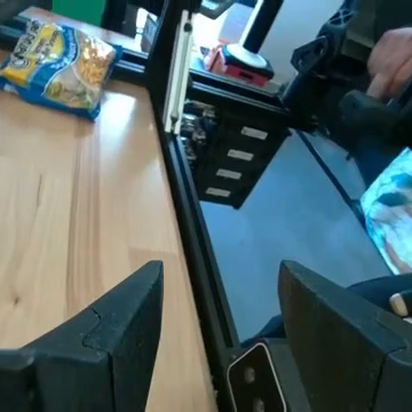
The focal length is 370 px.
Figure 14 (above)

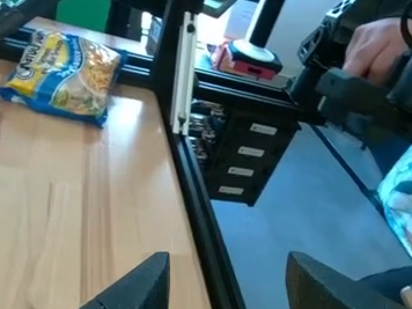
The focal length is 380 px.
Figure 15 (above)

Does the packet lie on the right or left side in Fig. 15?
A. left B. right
A
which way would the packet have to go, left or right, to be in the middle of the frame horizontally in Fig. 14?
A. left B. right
B
